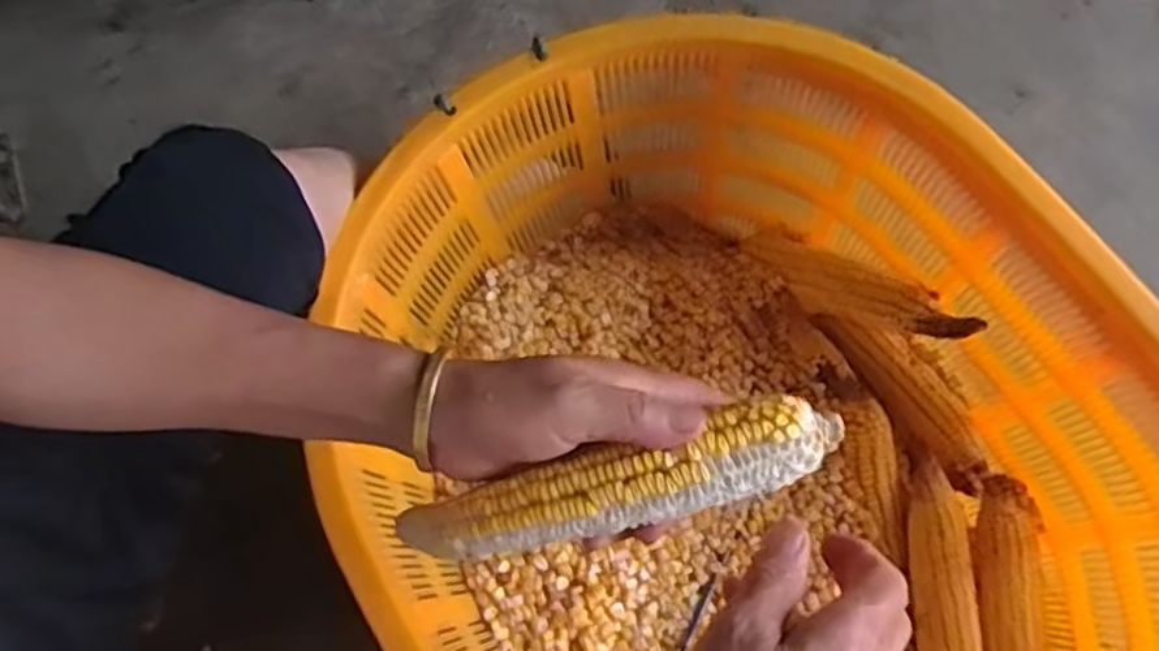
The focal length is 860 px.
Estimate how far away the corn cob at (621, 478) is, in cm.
37.1
